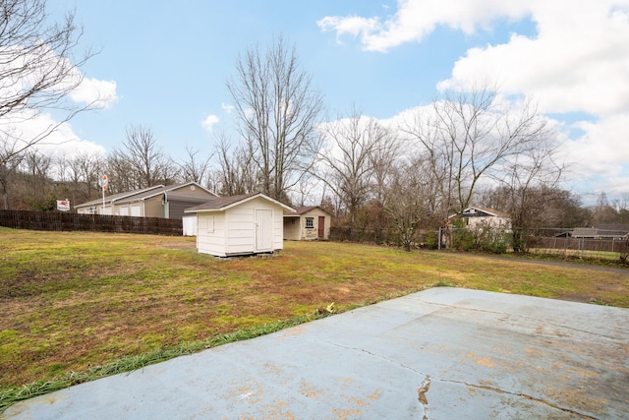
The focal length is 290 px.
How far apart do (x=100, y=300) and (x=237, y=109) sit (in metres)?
19.4

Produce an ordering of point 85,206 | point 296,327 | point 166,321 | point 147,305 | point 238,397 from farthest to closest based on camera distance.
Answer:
1. point 85,206
2. point 147,305
3. point 166,321
4. point 296,327
5. point 238,397

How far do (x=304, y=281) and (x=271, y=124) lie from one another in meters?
17.1

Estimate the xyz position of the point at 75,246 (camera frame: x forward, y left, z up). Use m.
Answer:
(10.61, 8.70, -1.32)

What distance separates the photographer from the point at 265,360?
90.5 inches

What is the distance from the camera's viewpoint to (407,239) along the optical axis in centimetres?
1516

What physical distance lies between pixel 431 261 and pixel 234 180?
73.9ft

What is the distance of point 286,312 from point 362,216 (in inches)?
678

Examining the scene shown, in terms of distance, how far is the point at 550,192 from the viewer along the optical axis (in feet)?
48.3

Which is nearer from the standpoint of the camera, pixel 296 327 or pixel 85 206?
pixel 296 327

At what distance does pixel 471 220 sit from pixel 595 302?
46.4 ft

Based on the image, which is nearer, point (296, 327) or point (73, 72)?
point (296, 327)

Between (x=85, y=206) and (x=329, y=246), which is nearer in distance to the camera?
(x=329, y=246)

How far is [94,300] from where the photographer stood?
5055 mm

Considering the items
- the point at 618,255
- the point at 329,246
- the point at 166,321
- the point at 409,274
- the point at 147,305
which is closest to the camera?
the point at 166,321

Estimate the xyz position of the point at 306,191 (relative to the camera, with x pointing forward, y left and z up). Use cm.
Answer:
(2967, 85, 190)

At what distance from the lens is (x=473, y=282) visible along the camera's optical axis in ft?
24.8

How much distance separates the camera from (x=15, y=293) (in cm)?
525

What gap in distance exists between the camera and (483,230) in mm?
14984

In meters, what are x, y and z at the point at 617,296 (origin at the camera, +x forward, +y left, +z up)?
(6.30, -6.55, -1.87)

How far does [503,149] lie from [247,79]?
17.6m

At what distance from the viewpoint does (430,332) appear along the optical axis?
289 centimetres

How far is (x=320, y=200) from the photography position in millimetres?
30344
